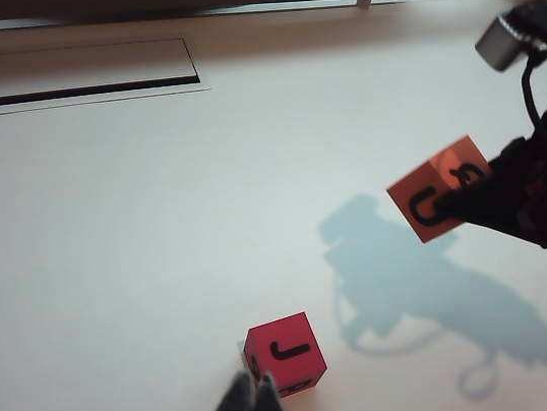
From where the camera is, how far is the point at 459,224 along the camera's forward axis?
32.0 centimetres

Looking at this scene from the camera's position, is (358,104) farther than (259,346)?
Yes

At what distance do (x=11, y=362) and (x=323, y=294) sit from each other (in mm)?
282

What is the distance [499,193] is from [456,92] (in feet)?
1.557

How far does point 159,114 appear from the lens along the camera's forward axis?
0.593 m

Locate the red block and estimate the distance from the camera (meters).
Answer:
(285, 354), 0.377 meters

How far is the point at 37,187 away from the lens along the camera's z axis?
50.6 cm

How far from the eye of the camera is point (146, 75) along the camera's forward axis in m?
0.632

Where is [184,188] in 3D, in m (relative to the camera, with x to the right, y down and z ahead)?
(-0.100, -0.019, 0.529)

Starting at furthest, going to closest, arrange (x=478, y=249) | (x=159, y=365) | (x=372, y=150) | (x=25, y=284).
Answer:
(x=372, y=150)
(x=478, y=249)
(x=25, y=284)
(x=159, y=365)

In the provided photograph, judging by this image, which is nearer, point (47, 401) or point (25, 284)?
point (47, 401)

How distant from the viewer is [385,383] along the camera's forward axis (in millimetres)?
424

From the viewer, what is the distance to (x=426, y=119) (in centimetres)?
65.3

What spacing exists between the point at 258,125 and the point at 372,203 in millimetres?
181

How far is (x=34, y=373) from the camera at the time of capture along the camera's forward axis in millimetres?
397

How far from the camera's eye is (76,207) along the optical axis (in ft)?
1.634

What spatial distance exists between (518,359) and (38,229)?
1.633 feet

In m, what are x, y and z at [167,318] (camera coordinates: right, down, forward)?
(-0.099, 0.106, 0.437)
